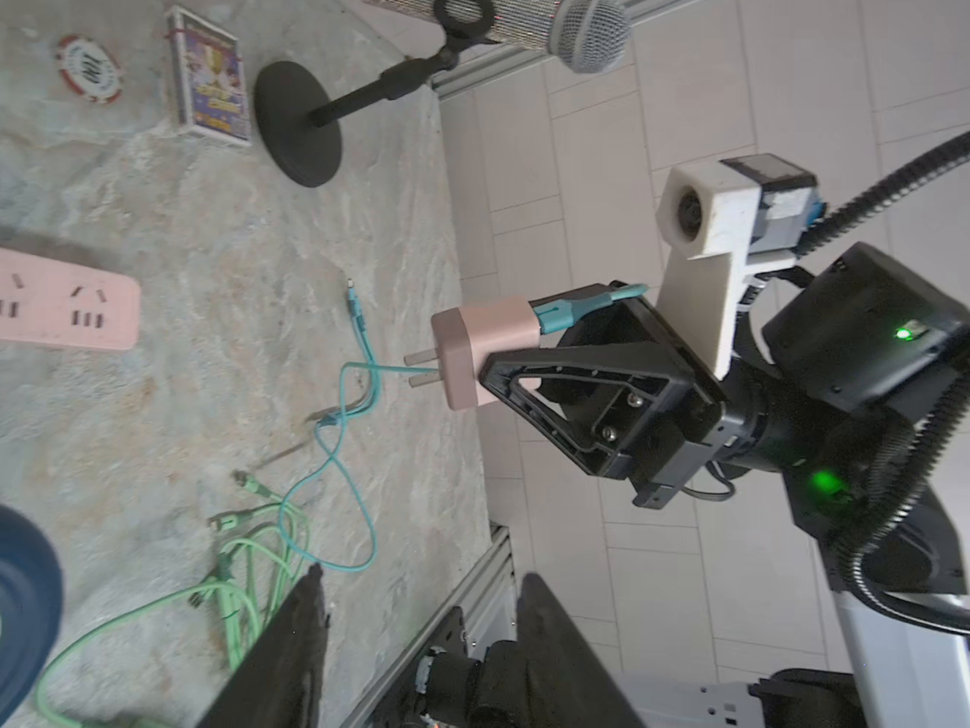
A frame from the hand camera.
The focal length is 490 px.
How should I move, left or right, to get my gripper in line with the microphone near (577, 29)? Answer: Right.
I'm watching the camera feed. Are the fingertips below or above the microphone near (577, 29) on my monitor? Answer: Below.
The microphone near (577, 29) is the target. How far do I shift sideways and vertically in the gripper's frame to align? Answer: 109 mm right and 99 mm up.
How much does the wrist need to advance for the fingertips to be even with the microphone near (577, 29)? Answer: 328 mm.
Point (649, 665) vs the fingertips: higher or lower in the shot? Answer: Lower.
